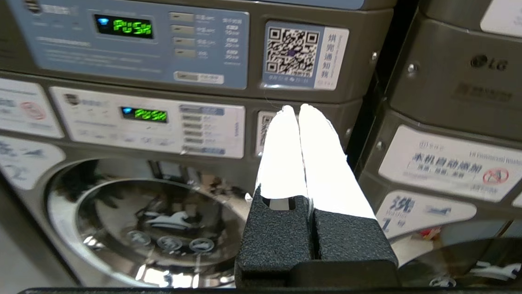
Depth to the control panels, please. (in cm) ~38.7 cm
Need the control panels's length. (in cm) ~29.2 cm
